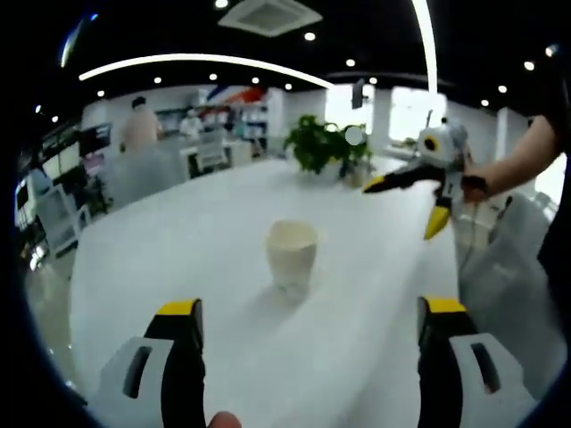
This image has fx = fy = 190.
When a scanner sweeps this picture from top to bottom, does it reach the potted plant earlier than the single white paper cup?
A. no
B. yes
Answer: B.
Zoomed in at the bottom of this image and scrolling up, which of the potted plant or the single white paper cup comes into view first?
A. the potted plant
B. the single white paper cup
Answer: B.
